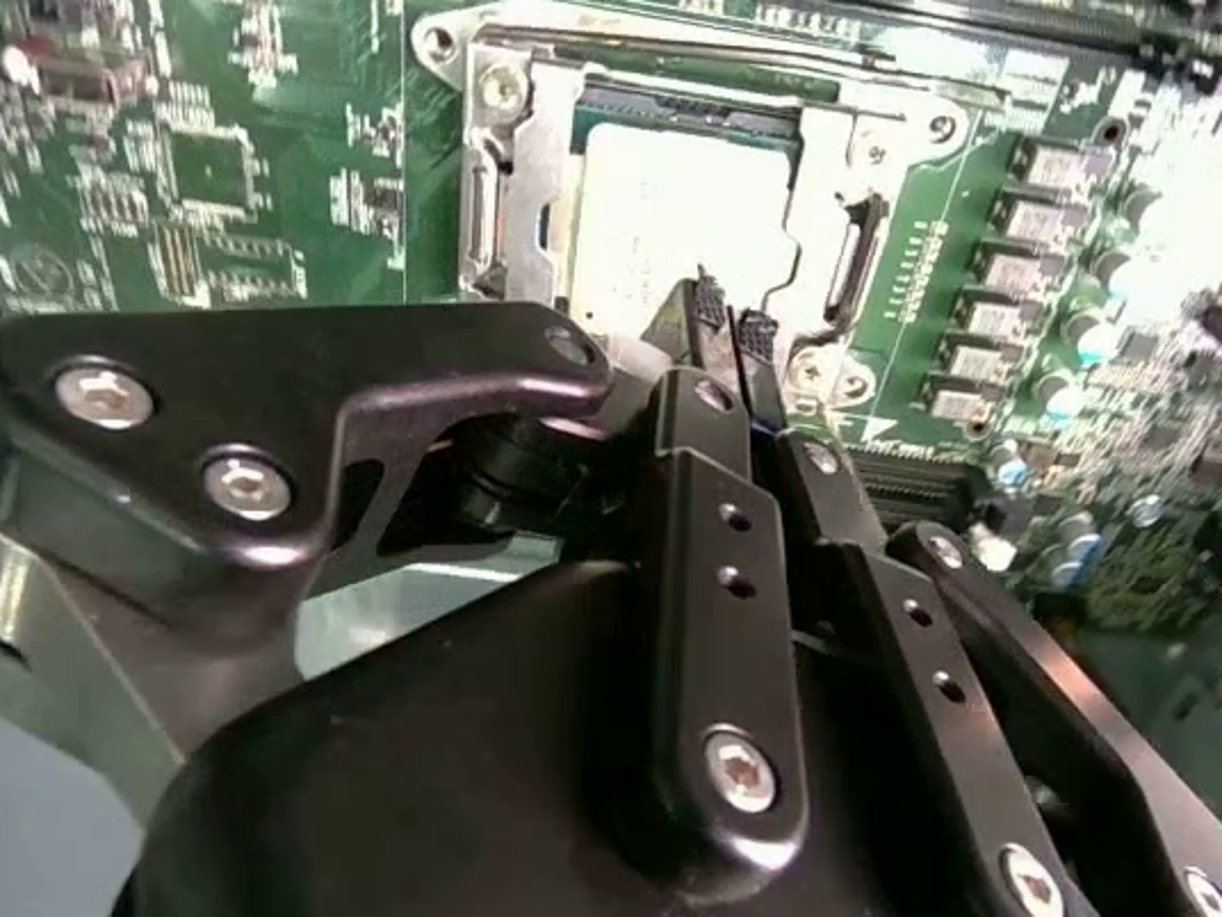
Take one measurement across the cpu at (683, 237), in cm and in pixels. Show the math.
Physical span ≈ 4.3 cm
Edge pixels: (574, 222), (793, 253)
Span in pixels = √((793 - 574)² + (253 - 222)²) = 221 px
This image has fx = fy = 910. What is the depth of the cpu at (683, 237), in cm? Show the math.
Distance = focal length · physical span / span in pixels = 910 · 4.3 / 221 = 17.7 cm
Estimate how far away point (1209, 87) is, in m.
0.147
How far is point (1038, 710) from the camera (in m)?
0.110
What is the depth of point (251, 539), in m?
0.070
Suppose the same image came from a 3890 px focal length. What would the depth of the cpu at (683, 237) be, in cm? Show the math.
Distance = focal length · physical span / span in pixels = 3890 · 4.3 / 221 = 75.7 cm
